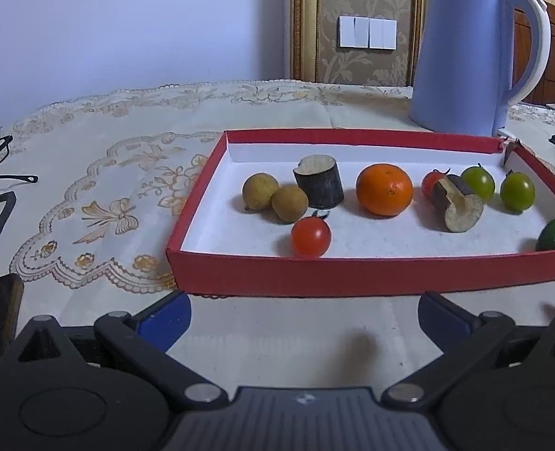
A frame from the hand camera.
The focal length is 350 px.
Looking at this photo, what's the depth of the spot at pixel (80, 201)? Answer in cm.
It's about 29.9 cm away.
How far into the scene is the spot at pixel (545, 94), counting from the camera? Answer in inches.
Estimated at 36.0 in.
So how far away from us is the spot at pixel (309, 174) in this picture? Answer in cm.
I'd say 25.6 cm.
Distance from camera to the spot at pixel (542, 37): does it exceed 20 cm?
yes
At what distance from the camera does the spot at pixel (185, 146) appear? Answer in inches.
15.6 in from the camera.
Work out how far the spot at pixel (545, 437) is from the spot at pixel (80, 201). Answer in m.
0.358 m
